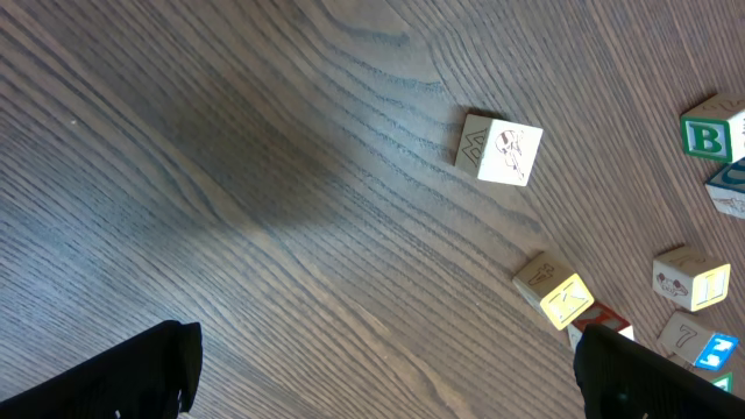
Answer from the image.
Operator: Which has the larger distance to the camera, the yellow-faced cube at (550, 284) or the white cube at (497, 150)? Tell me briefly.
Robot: The farther one is the yellow-faced cube.
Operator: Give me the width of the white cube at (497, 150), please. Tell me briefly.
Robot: My estimate is 4 cm.
